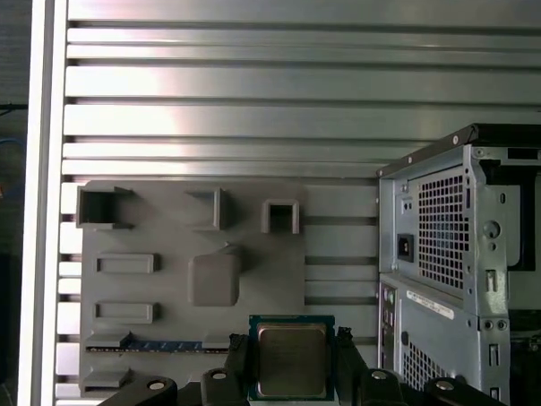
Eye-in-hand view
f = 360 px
the spot at (x=331, y=257) z distance from camera:
35.4 centimetres
cpu position in the image:
(x=291, y=359)
spatial distance the spot at (x=144, y=370) to the spot at (x=253, y=134):
25.5 centimetres
